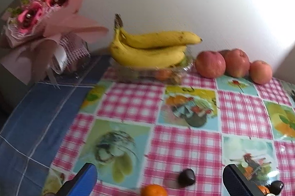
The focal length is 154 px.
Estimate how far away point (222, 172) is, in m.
0.223
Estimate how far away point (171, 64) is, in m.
0.318
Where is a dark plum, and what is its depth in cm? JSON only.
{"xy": [186, 177], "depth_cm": 20.3}
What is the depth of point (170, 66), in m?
0.320
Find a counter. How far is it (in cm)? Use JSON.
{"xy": [181, 143], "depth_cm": 25.7}
